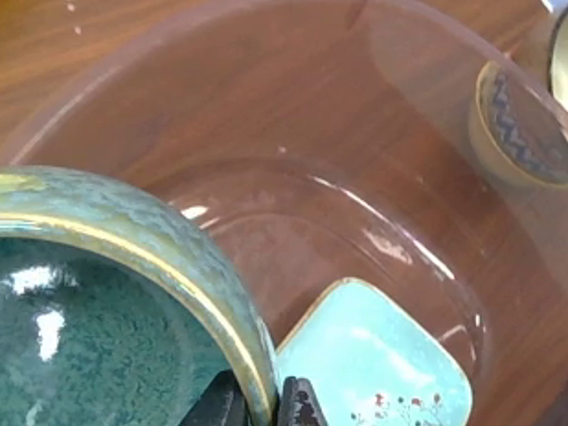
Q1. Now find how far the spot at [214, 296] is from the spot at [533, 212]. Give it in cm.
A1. My estimate is 44.7 cm.

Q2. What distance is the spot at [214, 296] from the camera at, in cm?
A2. Estimated at 12.4 cm.

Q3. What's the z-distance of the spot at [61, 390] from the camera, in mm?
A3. The spot at [61, 390] sits about 162 mm away.

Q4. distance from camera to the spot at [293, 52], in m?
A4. The camera is 0.430 m from the spot at [293, 52].

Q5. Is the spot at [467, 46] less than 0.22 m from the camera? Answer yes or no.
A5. no

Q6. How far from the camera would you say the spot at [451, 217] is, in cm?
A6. Approximately 58.1 cm.

